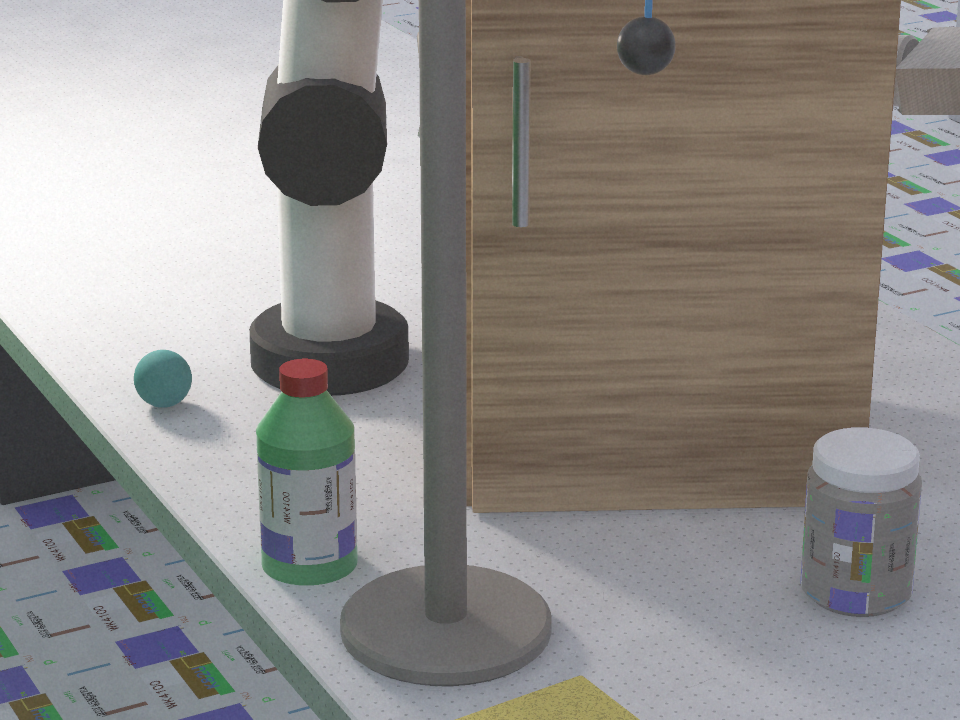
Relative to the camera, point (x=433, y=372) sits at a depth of 1.37 metres.
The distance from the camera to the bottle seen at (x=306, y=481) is 1.47 metres.
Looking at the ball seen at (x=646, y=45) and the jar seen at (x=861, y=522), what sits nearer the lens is the ball.
